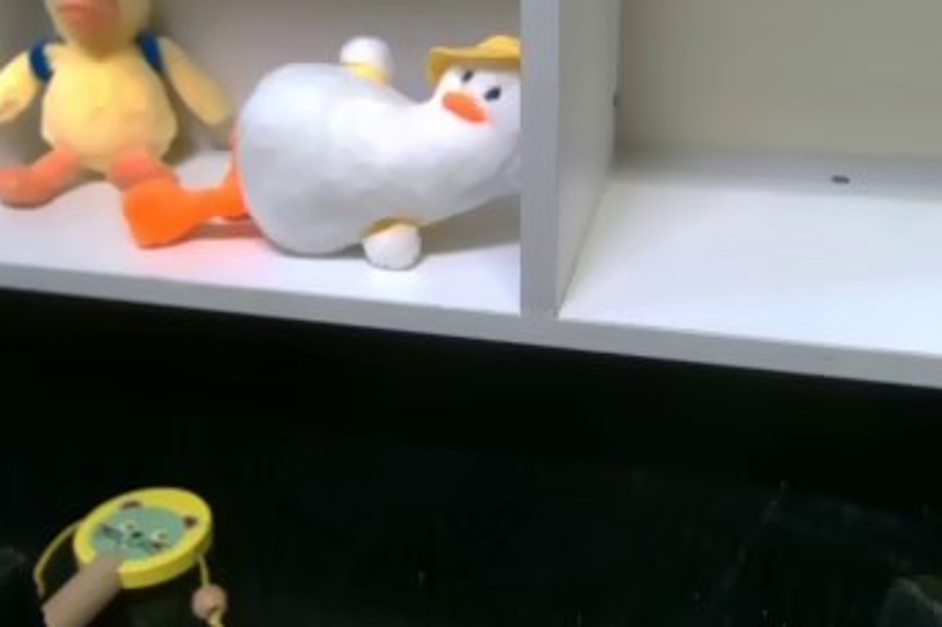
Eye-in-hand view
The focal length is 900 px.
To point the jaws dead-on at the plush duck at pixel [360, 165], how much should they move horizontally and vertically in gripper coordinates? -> 4.6 centimetres left / 4.2 centimetres down
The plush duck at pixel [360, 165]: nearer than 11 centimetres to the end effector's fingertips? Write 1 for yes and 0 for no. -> 0
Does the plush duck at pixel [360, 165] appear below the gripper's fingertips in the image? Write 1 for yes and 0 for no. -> 0
